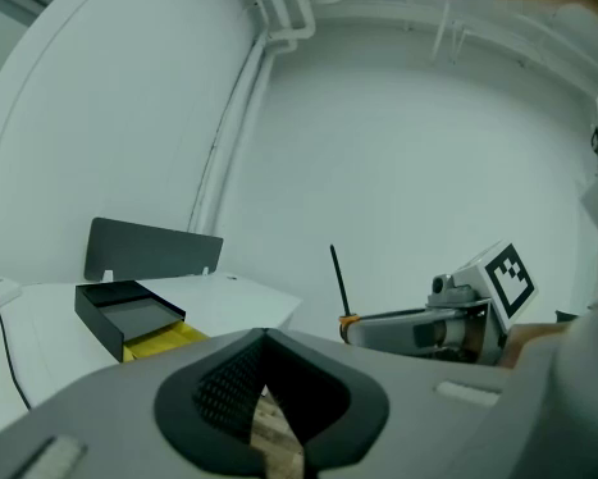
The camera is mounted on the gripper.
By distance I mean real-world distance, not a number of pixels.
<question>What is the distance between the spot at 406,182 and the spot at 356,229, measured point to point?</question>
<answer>48 centimeters</answer>
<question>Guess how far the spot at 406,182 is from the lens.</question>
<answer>124 centimeters</answer>
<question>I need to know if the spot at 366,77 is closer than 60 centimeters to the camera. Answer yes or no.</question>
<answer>no</answer>
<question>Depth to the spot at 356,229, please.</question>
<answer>127 centimeters</answer>
